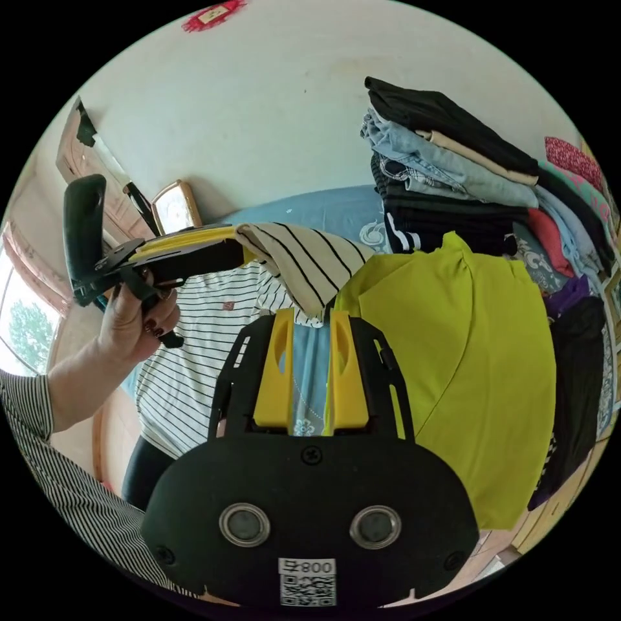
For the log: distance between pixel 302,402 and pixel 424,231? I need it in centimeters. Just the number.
44.8
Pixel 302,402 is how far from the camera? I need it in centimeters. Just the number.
33.8
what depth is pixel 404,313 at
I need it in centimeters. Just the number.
19.8
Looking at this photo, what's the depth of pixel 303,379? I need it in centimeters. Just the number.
36.1
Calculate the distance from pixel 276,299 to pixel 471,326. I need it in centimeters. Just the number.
41.2
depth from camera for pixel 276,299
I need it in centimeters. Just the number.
46.3
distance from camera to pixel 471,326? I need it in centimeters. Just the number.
15.2
